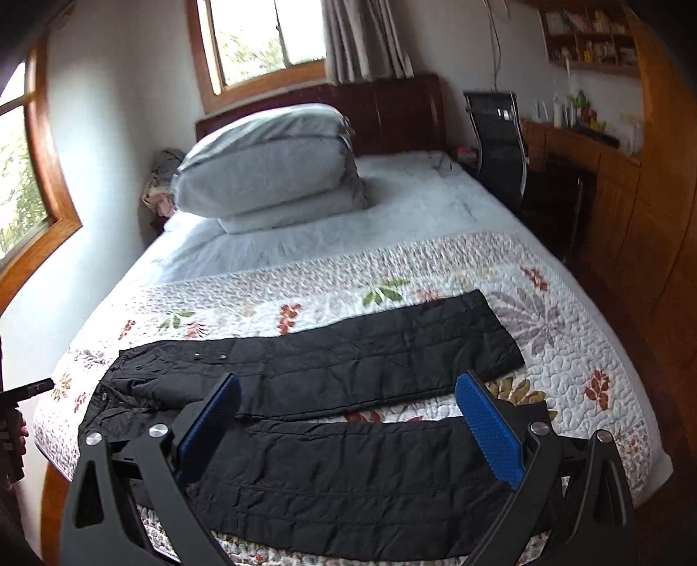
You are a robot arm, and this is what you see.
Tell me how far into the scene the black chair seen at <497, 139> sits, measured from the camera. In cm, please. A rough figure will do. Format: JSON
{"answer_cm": 98}
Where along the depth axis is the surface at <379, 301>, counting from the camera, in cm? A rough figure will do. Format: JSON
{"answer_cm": 57}
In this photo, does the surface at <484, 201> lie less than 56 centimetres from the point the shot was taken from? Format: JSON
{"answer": false}
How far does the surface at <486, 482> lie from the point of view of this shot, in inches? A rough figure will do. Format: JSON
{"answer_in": 10}
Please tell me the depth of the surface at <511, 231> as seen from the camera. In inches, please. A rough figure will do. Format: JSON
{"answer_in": 27}
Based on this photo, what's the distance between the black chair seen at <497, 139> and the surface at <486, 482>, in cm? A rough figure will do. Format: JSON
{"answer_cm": 135}
